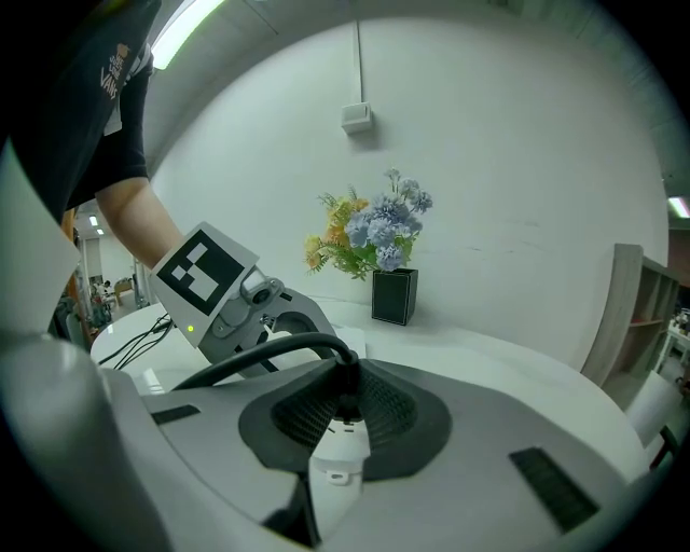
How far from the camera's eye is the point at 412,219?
0.239 metres

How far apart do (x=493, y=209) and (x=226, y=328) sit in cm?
60.1

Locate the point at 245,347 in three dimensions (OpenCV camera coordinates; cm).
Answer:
(-9.8, 6.9, 13.4)

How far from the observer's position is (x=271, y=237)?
1.961 ft

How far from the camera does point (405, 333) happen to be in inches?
12.91

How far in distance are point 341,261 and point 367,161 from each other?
1.103 feet

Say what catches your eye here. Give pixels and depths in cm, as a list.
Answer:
- black vase [395, 298]: 35.5 cm

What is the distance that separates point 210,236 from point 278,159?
60.6cm

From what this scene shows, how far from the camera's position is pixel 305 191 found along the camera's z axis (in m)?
0.513

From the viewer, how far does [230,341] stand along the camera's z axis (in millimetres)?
127

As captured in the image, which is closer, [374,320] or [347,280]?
[374,320]

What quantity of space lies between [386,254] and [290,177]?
515 millimetres

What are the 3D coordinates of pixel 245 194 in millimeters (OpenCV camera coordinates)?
(-458, -366, 614)

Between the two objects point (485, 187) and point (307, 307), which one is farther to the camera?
point (485, 187)

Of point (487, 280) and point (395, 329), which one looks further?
point (487, 280)

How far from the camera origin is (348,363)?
0.102 meters

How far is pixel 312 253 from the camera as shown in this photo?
30.7 centimetres

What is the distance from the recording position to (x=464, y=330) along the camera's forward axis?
12.51 inches
